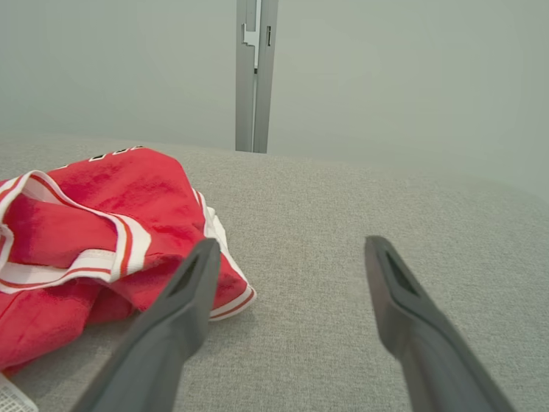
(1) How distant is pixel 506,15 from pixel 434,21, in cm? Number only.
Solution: 12.9
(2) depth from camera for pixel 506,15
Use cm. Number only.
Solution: 65.0
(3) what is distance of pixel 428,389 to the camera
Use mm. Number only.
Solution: 67
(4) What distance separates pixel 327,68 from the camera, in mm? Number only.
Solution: 718
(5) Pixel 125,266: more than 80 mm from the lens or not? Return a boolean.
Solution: True
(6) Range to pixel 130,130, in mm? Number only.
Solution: 798
